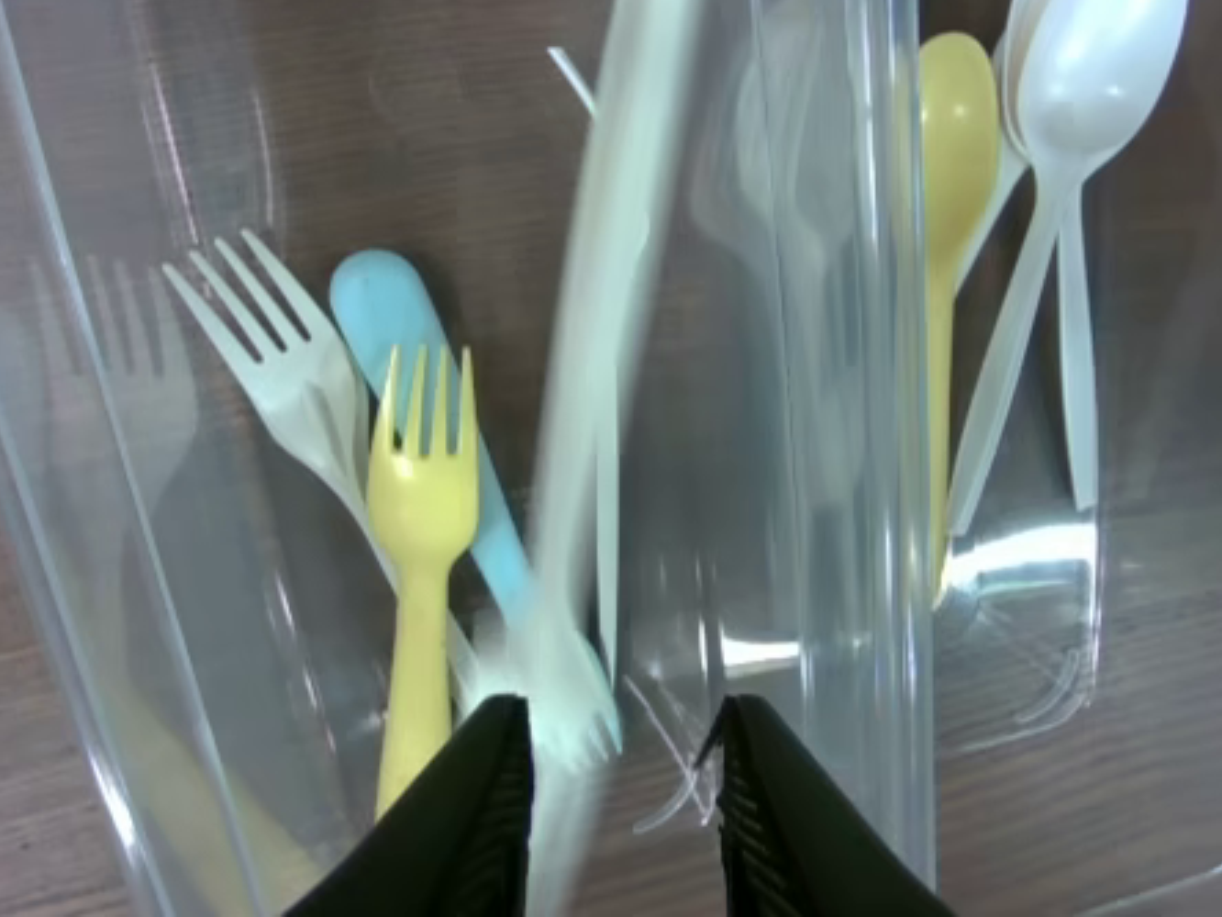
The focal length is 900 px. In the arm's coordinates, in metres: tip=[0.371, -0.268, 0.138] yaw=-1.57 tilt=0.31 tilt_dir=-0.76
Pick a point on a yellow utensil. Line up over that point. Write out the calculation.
Yellow utensil: at (422, 499)
Spot straight below the gripper: (511, 426)
Gap right in the image ~ -0.023 m
Gap up in the image ~ -0.011 m
Image right, in the arm's axes = (cos(yaw), sin(yaw)) = (cos(-1.57), sin(-1.57)) = (0.001, -1.000)
Image up, in the arm's axes = (-sin(yaw), cos(yaw)) = (1.000, 0.001)
Move = gap right * image right + gap up * image up = -0.023 * (0.001, -1.000) + (-0.011) * (1.000, 0.001) = (-0.011, 0.023) m
Target = tip + move = (0.371, -0.268) + (-0.011, 0.023) = (0.360, -0.245) m
Length of the move = sqrt((-0.011)**2 + 0.023**2) = 0.025 m
Lined up before the move (within 0.02 m)? 0.025 >= 0.02, so no
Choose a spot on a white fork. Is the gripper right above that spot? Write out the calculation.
White fork: at (298, 378)
Spot straight below the gripper: (511, 426)
Gap right in the image ~ -0.050 m
Gap up in the image ~ 0.016 m
Image right, in the arm's axes = (cos(yaw), sin(yaw)) = (cos(-1.57), sin(-1.57)) = (0.001, -1.000)
Image up, in the arm's axes = (-sin(yaw), cos(yaw)) = (1.000, 0.001)
Move = gap right * image right + gap up * image up = -0.050 * (0.001, -1.000) + 0.016 * (1.000, 0.001) = (0.016, 0.050) m
Target = tip + move = (0.371, -0.268) + (0.016, 0.050) = (0.387, -0.218) m
Length of the move = sqrt(0.016**2 + 0.050**2) = 0.052 m
Lined up (within 0.02 m)? 0.052 >= 0.02, so no
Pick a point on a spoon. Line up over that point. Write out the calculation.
Spoon: at (1107, 37)
Spot straight below the gripper: (511, 426)
Gap right in the image ~ 0.144 m
Gap up in the image ~ 0.098 m
Image right, in the arm's axes = (cos(yaw), sin(yaw)) = (cos(-1.57), sin(-1.57)) = (0.001, -1.000)
Image up, in the arm's axes = (-sin(yaw), cos(yaw)) = (1.000, 0.001)
Move = gap right * image right + gap up * image up = 0.144 * (0.001, -1.000) + 0.098 * (1.000, 0.001) = (0.098, -0.144) m
Target = tip + move = (0.371, -0.268) + (0.098, -0.144) = (0.469, -0.412) m
Length of the move = sqrt(0.098**2 + (-0.144)**2) = 0.174 m
Lined up before the move (within 0.02 m)? 0.174 >= 0.02, so no
